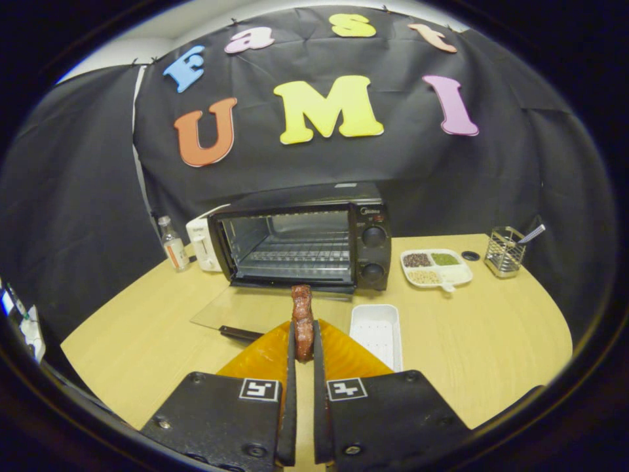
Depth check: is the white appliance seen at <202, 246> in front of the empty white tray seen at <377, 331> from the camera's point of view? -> No
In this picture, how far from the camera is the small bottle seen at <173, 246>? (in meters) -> Around 0.503 m.
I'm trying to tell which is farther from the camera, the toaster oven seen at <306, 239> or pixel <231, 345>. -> The toaster oven seen at <306, 239>, I'd say.
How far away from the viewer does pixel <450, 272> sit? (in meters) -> It's roughly 0.369 m from the lens.
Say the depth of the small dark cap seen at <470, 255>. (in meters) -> 0.427 m or so.
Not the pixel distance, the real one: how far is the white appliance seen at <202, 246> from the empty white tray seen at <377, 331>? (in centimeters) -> About 45.1 cm.
